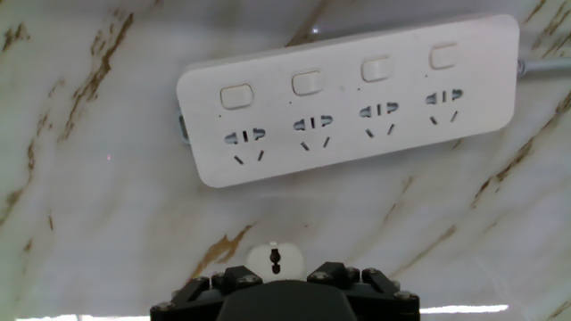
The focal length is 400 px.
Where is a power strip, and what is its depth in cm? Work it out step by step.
Pixel: (292, 110)
Edges: (188, 130), (517, 64)
Apparent size = sqrt((517 - 188)^2 + (130 - 64)^2) = 336 px
Actual size: about 20.5 cm
Depth = focal length * actual size / apparent size = 400 * 20.5 / 336 = 24.4 cm
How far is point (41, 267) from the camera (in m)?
0.285
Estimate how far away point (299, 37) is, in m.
0.252
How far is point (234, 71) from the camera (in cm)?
22.6
